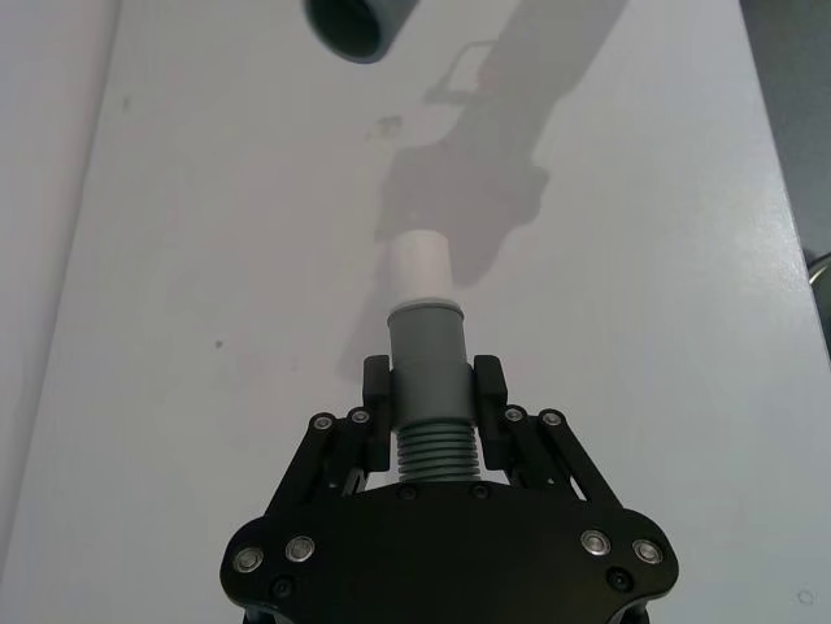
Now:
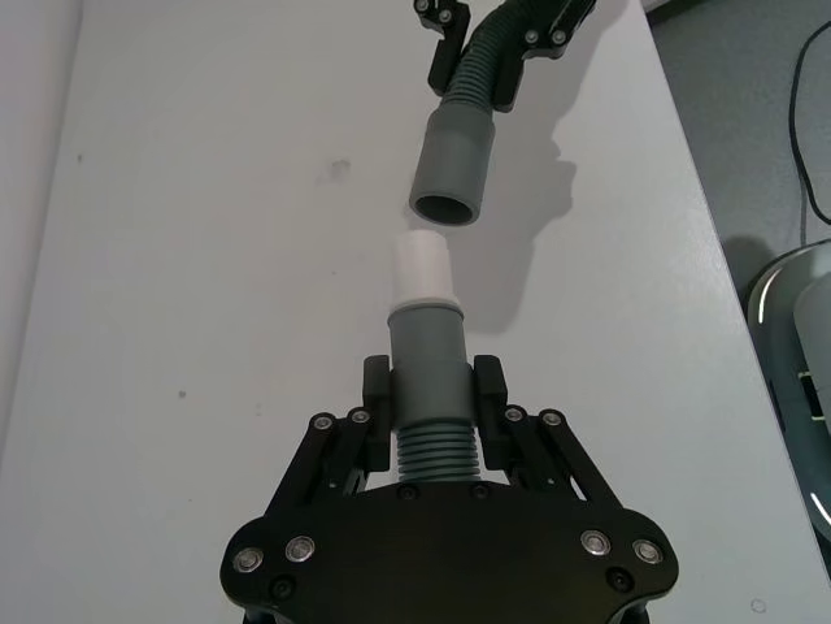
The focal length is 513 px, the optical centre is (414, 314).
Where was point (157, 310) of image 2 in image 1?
[196, 259]
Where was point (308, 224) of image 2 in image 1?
[354, 181]
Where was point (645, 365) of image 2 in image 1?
[700, 347]
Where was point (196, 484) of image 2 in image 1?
[227, 433]
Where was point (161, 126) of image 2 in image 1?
[208, 75]
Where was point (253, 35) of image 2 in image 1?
out of view
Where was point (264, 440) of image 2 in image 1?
[297, 395]
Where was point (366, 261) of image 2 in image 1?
[412, 223]
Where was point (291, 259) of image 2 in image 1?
[334, 216]
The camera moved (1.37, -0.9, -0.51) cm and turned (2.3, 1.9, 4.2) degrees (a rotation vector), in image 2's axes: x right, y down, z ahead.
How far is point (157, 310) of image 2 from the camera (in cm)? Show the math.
Match in image 1: (196, 259)
Lens distortion: small
Corrected for the turn = (196, 259) rotated by (-2.3, -1.9, -4.2) degrees = (174, 296)
Disparity in x = 174 − 157 = 17 px
Pixels from centre = 174 − 414 = -240 px
Depth = (focal length × move right − pixels from centre × move ahead) ÷ disparity = (513 × 1.37 − (-240) × (-0.51)) ÷ 17 = (702.81 − 122.4) ÷ 17 = 580.41 ÷ 17 = 34.1 cm
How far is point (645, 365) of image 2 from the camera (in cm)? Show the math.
Match in image 1: (700, 347)
Lens distortion: small
Corrected for the turn = (700, 347) rotated by (-2.3, -1.9, -4.2) degrees = (681, 347)
Disparity in x = 681 − 645 = 36 px
Pixels from centre = 681 − 414 = 267 px
Depth = (focal length × move right − pixels from centre × move ahead) ÷ disparity = (513 × 1.37 − 267 × (-0.51)) ÷ 36 = (702.81 − (-136.17)) ÷ 36 = 838.98 ÷ 36 = 23.3 cm
